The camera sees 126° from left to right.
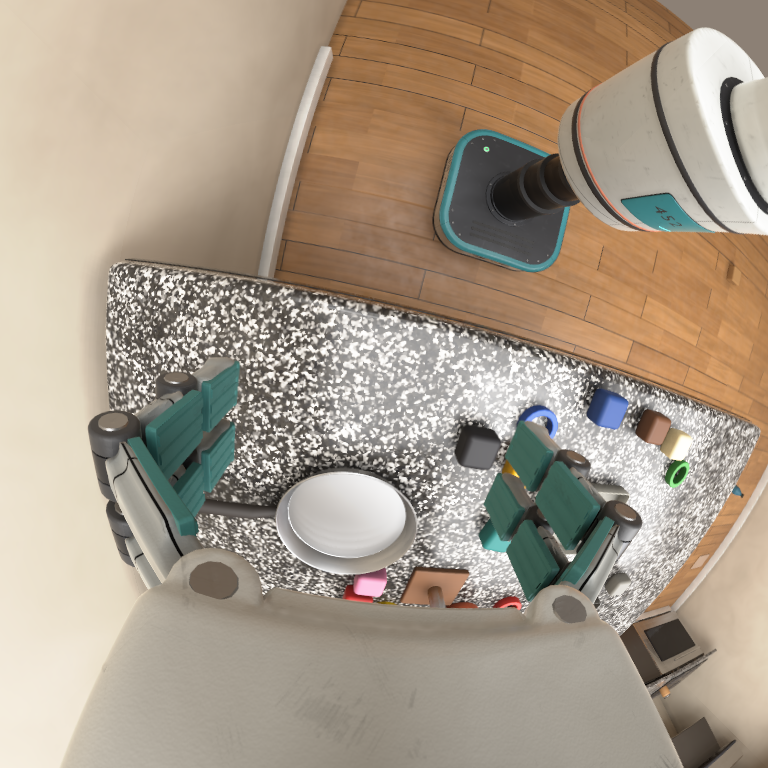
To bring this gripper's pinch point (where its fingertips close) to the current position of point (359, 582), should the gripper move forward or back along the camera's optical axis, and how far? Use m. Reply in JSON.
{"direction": "forward", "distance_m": 0.341}

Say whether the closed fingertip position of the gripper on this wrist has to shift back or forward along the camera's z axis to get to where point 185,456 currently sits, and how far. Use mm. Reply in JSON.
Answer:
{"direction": "back", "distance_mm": 54}

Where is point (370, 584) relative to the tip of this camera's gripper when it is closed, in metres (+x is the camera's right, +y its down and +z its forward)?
(-0.017, 0.291, 0.342)

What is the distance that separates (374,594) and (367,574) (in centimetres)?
4.3

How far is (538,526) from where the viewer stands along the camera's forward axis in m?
0.121

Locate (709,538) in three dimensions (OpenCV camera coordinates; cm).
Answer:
(317.0, 150.5, 210.0)

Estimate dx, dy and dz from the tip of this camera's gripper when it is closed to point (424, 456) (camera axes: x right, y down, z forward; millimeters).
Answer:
(58, 71, 307)

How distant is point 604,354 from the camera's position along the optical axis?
1.429m

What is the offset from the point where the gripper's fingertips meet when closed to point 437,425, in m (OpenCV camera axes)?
(0.073, 0.028, 0.292)

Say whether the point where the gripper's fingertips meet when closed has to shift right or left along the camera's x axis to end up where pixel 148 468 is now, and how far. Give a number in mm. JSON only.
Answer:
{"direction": "left", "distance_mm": 46}

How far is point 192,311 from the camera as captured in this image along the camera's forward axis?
0.376m

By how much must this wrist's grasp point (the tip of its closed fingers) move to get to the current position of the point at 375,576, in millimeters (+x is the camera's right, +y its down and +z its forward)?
(-9, 279, 348)

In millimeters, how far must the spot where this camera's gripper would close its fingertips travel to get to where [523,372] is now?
330

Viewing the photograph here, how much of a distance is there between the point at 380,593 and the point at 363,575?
0.049 meters

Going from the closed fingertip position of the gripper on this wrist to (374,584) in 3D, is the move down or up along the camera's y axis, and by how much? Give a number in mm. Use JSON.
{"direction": "down", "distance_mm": 291}

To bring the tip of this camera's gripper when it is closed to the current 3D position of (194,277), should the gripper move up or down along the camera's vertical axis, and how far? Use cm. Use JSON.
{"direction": "up", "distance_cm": 15.3}

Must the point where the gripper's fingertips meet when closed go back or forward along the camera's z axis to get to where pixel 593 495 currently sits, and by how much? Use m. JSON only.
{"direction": "back", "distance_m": 0.050}

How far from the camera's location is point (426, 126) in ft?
3.573

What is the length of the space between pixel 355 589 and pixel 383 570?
0.056m

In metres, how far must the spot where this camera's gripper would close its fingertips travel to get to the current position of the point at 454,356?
0.283
